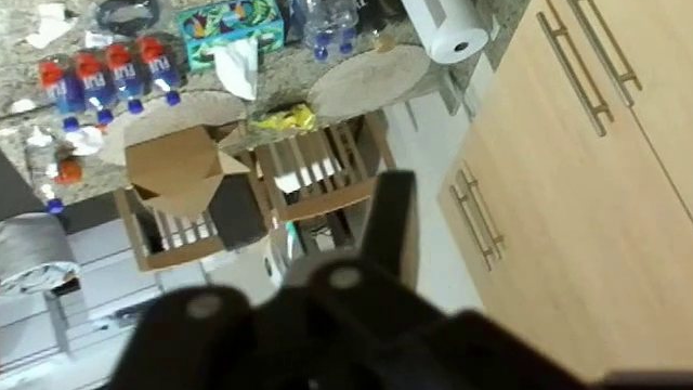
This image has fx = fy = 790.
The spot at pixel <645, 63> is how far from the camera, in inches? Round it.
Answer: around 34 inches
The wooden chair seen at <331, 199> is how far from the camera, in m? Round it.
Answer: around 3.08 metres
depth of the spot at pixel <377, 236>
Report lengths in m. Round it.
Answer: around 0.13 metres
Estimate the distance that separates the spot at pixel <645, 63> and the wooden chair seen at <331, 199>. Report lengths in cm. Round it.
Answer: around 225 centimetres
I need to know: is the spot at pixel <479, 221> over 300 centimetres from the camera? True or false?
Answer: false
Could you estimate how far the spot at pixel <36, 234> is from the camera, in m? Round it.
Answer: around 4.53 metres
